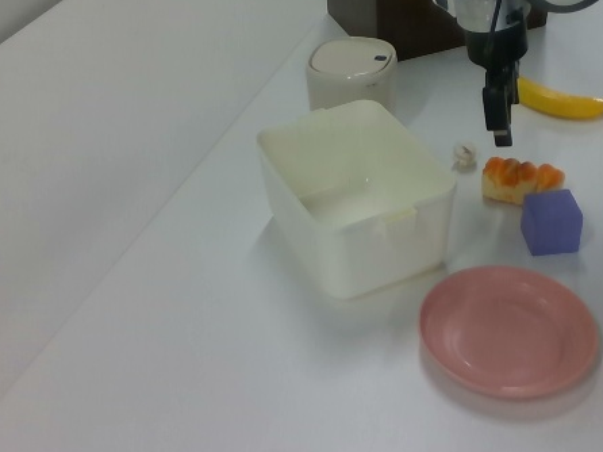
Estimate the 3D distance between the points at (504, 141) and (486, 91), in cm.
8.7
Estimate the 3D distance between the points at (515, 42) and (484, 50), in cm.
3.8
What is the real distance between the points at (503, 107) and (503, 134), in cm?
5.6
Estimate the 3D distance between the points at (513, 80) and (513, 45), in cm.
5.6
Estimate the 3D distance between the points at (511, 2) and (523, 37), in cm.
6.5
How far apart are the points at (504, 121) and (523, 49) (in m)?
0.090
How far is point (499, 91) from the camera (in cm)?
99.5
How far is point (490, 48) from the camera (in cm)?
99.1
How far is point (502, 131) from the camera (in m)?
1.049
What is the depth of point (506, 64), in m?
1.002
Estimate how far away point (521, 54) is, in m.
1.003
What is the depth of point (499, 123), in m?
1.020
